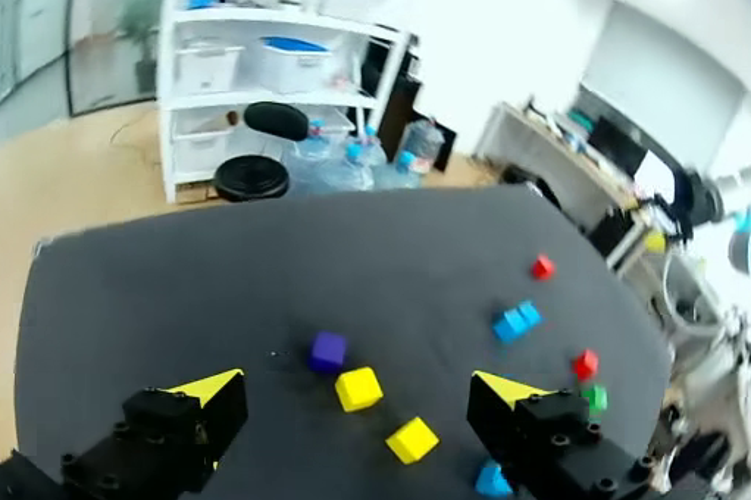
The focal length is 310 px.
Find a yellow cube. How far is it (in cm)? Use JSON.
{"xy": [416, 438], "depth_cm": 23.8}
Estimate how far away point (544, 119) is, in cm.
219.9
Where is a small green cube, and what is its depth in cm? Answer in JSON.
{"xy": [595, 394], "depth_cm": 30.7}
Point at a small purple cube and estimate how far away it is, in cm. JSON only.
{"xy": [328, 355], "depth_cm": 27.6}
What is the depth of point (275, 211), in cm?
44.0
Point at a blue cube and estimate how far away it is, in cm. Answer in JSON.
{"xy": [491, 483], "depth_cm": 21.8}
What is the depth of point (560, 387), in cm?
34.1
